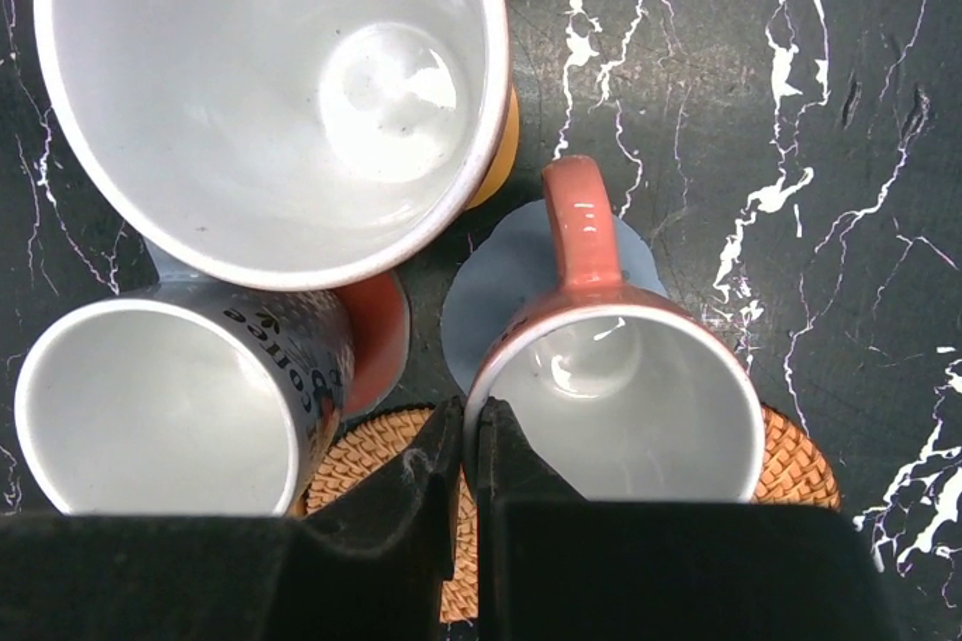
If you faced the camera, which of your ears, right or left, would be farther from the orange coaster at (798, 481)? right
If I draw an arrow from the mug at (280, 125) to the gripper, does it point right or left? right
